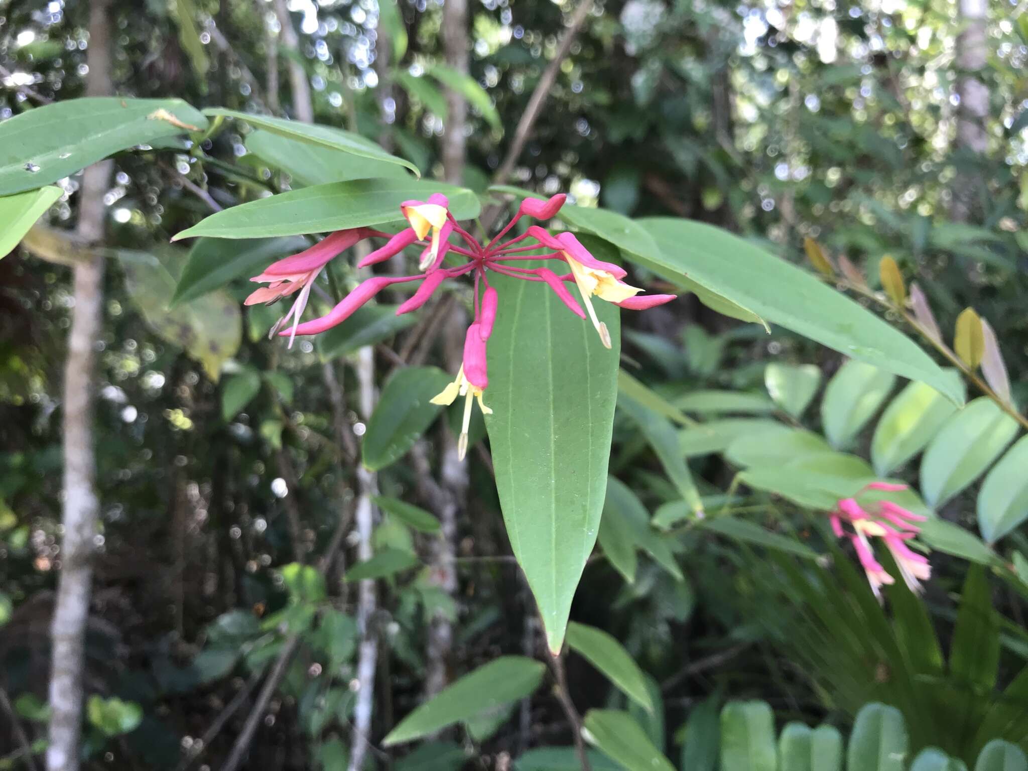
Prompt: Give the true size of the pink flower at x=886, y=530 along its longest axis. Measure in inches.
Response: 1.9

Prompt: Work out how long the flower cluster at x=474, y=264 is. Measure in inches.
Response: 4.3

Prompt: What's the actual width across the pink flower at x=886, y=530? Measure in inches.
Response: 1.3

